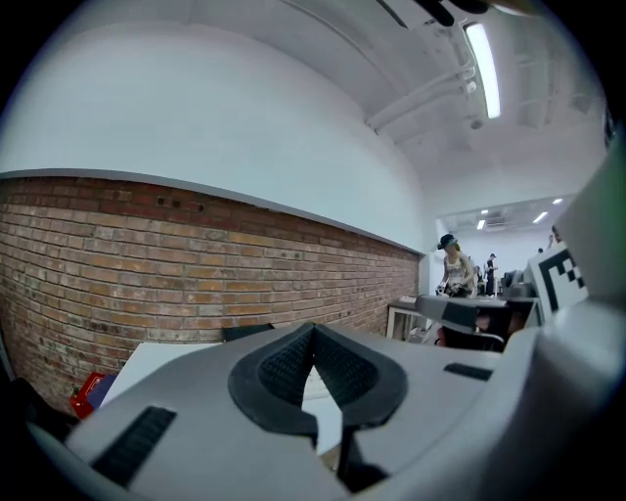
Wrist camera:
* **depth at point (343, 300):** 109.9 cm.
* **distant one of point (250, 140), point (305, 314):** Point (305, 314).
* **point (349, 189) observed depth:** 102.0 cm.
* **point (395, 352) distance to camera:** 6.3 cm.
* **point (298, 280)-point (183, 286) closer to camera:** Point (183, 286).
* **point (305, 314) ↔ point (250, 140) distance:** 102.8 cm.
